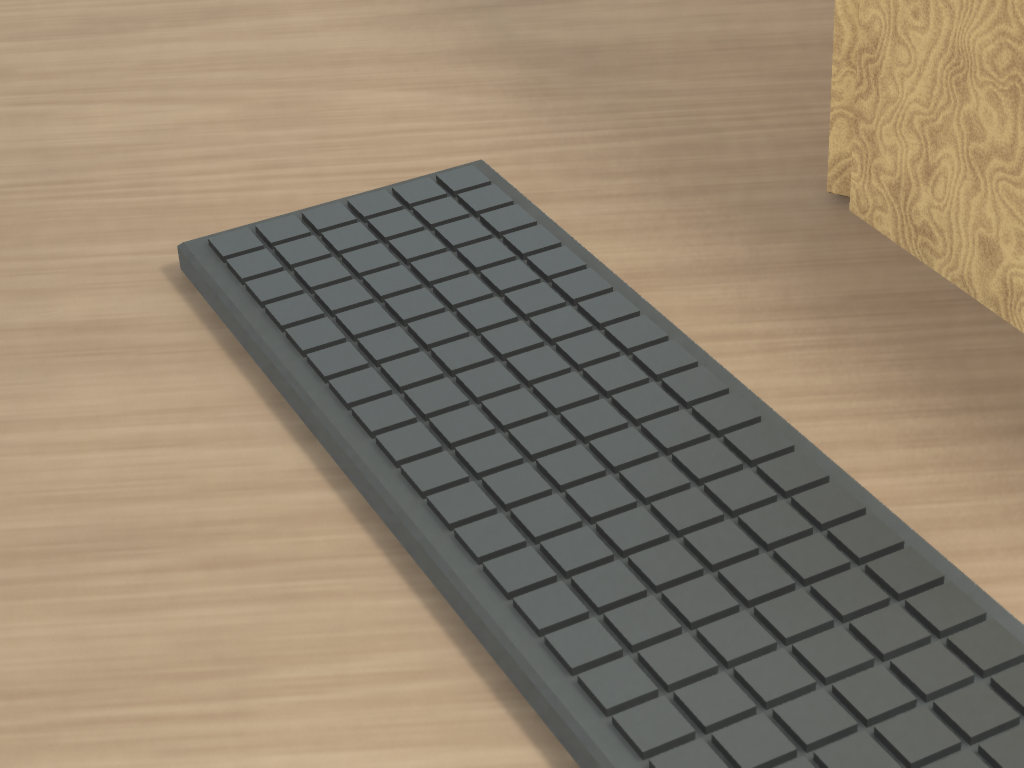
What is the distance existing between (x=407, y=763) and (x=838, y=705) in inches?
4.60

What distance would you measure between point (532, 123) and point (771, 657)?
37.5cm

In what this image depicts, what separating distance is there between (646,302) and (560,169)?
13.4 cm

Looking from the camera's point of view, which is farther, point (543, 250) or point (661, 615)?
point (543, 250)

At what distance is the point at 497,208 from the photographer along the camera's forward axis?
31.26 inches

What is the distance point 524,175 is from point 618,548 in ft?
0.891

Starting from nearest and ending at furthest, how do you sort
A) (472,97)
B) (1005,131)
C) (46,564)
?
(46,564), (1005,131), (472,97)

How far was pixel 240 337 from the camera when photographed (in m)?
0.744

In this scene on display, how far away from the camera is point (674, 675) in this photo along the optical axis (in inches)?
22.25

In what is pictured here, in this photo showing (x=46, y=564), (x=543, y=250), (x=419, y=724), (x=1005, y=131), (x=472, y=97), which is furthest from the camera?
(x=472, y=97)

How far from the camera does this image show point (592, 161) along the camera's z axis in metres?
0.857

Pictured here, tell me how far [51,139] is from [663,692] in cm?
45.1

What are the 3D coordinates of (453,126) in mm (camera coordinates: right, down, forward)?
(-25, -110, 890)

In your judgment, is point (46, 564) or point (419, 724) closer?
point (419, 724)

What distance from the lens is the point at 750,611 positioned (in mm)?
591

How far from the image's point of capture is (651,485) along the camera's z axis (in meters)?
0.638

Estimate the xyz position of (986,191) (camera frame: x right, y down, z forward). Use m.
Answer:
(0.166, -0.067, 0.728)

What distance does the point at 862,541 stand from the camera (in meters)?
0.610

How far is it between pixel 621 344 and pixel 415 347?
70 mm

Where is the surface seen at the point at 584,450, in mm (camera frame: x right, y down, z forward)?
(23, 21, 655)

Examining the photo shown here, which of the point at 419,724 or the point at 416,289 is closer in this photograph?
the point at 419,724

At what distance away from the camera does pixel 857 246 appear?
2.588ft

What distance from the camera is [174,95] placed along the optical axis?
3.046ft
